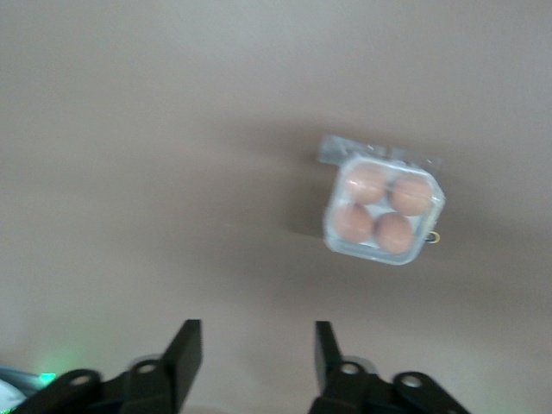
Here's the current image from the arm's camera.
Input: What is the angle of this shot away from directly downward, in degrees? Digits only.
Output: 24
